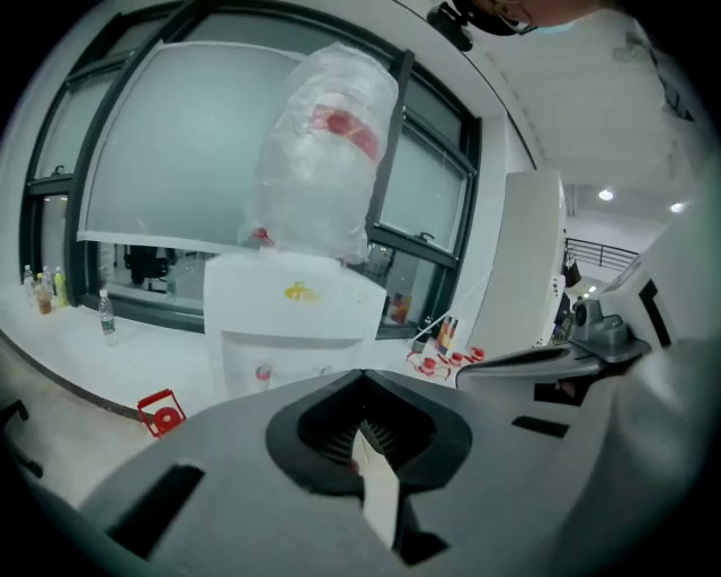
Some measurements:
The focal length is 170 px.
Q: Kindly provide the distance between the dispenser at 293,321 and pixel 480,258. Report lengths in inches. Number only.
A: 53.4
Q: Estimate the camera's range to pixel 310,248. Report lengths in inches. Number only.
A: 11.8
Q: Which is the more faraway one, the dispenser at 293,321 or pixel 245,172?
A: pixel 245,172
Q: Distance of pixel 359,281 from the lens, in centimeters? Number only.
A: 27.8
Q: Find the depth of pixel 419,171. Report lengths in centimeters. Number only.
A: 98.0
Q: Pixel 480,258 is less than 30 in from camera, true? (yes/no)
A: no
